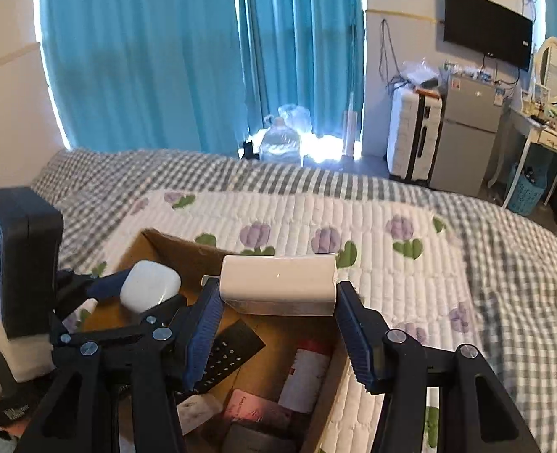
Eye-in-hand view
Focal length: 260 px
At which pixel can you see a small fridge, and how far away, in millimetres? <465, 137>, 1222mm
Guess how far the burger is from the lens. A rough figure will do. I can't tell, because I don't see any burger.
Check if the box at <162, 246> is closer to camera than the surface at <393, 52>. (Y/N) Y
